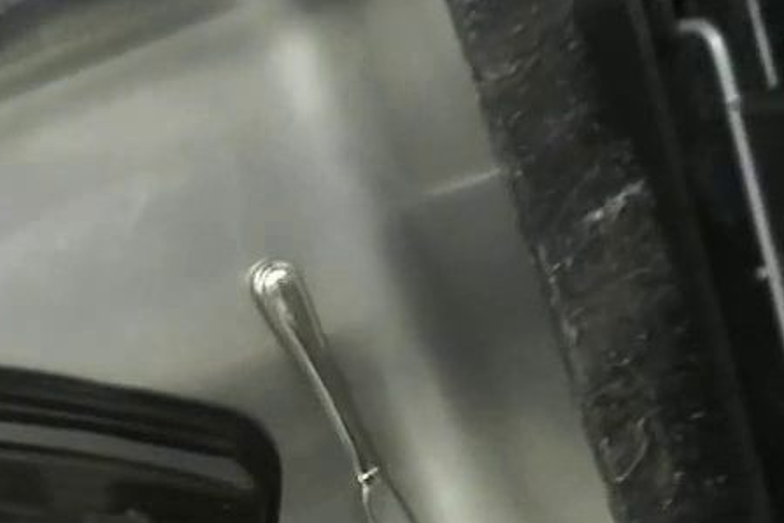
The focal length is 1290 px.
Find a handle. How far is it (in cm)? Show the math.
Position in the image: (276, 283)
Endpoints: (266, 260), (361, 483)
Size in pixels = √((361 - 266)² + (483 - 260)²) = 242 px
True size ≈ 11.3 cm
Distance = focal length × true size / size in pixels = 1290 × 11.3 / 242 = 60.2 cm
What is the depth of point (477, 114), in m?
0.432
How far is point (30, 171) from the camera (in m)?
0.519
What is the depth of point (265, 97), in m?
0.538
